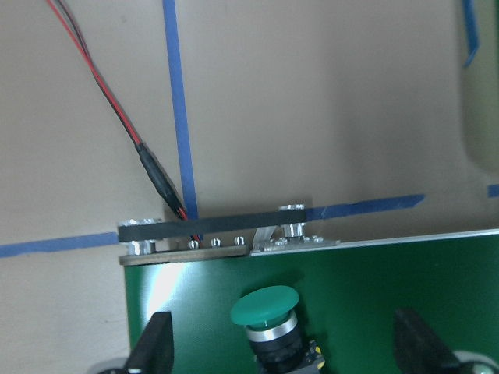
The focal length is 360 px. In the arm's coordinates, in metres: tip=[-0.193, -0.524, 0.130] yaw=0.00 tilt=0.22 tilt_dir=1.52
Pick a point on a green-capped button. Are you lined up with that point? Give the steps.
Green-capped button: pixel (263, 308)
Where the gripper would land: (272, 295)
Gap right in the image ≈ -0.006 m
Gap up in the image ≈ -0.007 m
Image right, in the arm's axes = (cos(yaw), sin(yaw)) = (cos(0.00), sin(0.00)) = (1.000, 0.000)
Image up, in the arm's axes = (-sin(yaw), cos(yaw)) = (0.000, 1.000)
Move = gap right * image right + gap up * image up = -0.006 * (1.000, 0.000) + (-0.007) * (0.000, 1.000) = (-0.006, -0.007) m
Goal = tip + move = (-0.193, -0.524) + (-0.006, -0.007) = (-0.199, -0.531) m
Length of the move = sqrt((-0.006)^2 + (-0.007)^2) = 0.009 m
Lined up (within 0.02 m)? 0.009 < 0.02, so yes
